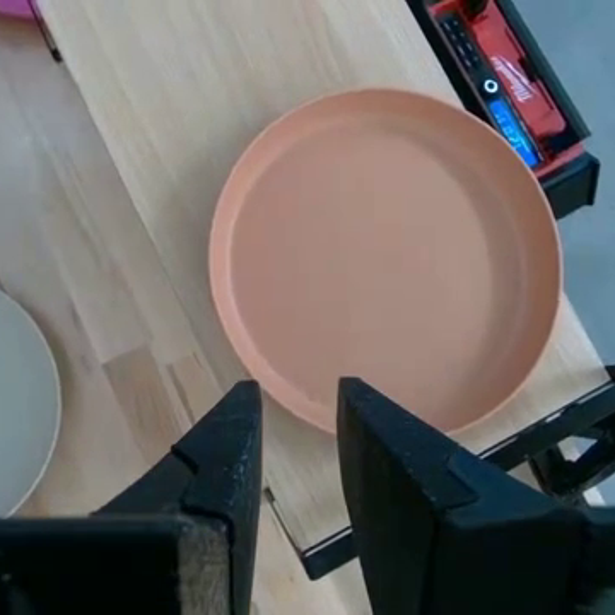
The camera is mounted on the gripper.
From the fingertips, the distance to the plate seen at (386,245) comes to 21.5 cm.
